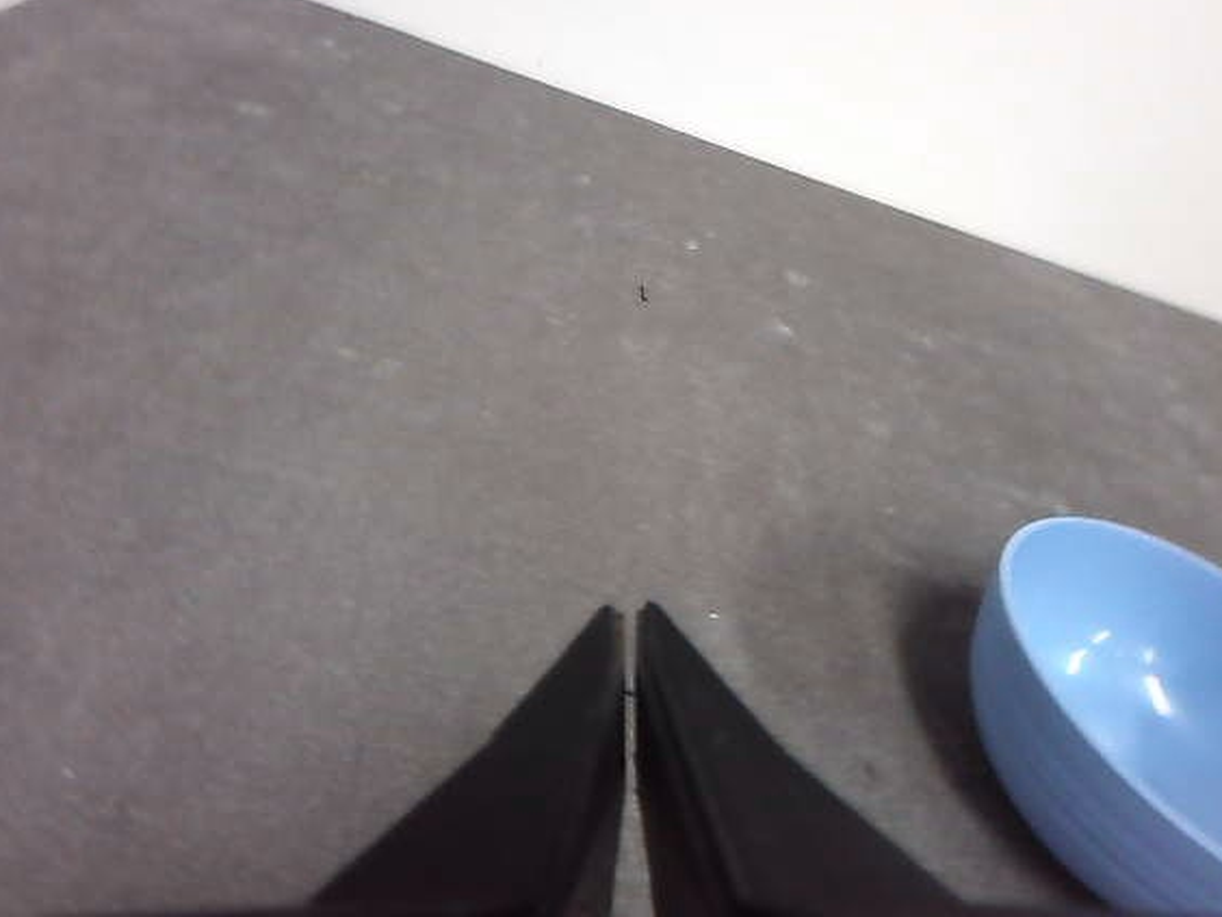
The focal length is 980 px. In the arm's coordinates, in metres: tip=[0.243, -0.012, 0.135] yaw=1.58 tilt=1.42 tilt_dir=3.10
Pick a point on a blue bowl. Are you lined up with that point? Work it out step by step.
Blue bowl: pixel (1147, 709)
Spot straight below the gripper: below the image
Gap right in the image: about 0.215 m
Gap up in the image: about 0.143 m
Image right, in the arm's axes = (cos(yaw), sin(yaw)) = (cos(1.58), sin(1.58)) = (-0.009, 1.000)
Image up, in the arm's axes = (-sin(yaw), cos(yaw)) = (-1.000, -0.009)
Move = gap right * image right + gap up * image up = 0.215 * (-0.009, 1.000) + 0.143 * (-1.000, -0.009) = (-0.145, 0.214) m
Goal = tip + move = (0.243, -0.012) + (-0.145, 0.214) = (0.098, 0.202) m
Distance to move = sqrt((-0.145)^2 + 0.214^2) = 0.258 m
Lined up (within 0.02 m)? 0.258 >= 0.02, so no
